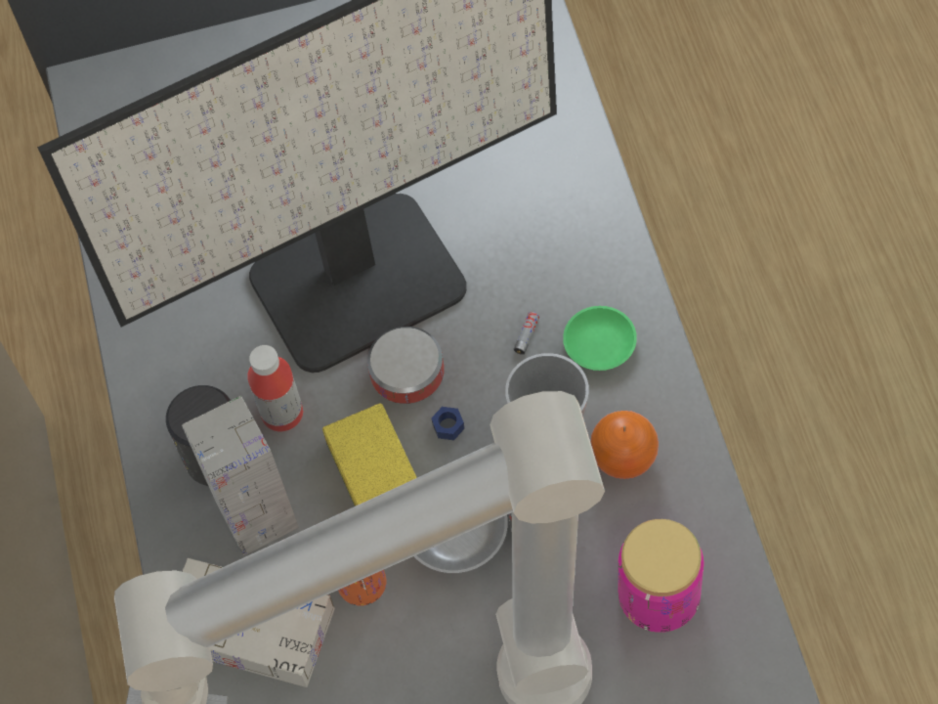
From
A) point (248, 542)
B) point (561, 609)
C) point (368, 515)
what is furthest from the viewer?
point (248, 542)

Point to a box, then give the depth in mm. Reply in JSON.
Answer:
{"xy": [241, 474], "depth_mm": 1961}

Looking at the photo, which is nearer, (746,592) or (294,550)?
(294,550)

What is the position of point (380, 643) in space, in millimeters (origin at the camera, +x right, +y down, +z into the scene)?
(-94, 309, 2054)

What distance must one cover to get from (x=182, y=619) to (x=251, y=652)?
372 millimetres

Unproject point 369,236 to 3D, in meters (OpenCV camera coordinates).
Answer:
(-0.117, -0.137, 2.285)

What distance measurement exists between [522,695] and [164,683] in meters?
0.44

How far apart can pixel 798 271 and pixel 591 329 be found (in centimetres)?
113.3

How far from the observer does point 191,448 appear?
206.6 centimetres

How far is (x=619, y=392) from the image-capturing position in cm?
217.6

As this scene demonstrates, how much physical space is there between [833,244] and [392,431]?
1.37 metres

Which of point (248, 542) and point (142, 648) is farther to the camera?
point (248, 542)

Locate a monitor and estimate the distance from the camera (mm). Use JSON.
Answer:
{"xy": [308, 166], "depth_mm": 2024}

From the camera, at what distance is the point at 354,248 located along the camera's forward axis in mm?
2214

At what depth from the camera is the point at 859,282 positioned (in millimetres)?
3243

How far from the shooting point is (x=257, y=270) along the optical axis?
7.458 ft

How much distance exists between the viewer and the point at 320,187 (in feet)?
6.78

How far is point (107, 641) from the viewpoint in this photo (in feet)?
9.94

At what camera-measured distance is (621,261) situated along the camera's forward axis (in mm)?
2257
